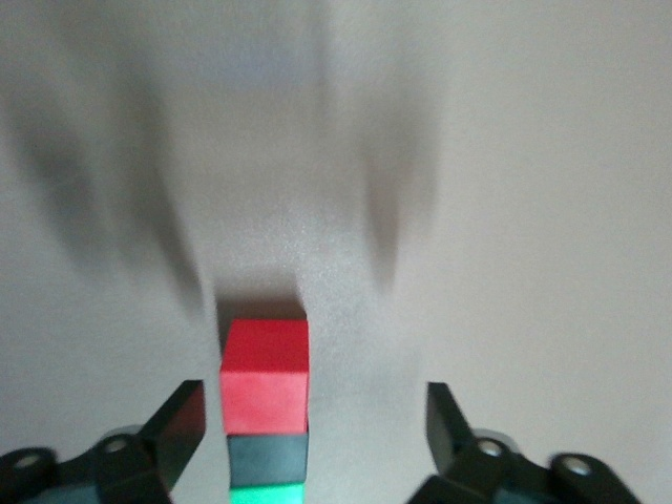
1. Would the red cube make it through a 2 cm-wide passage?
no
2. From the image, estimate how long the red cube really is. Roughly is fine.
5 cm
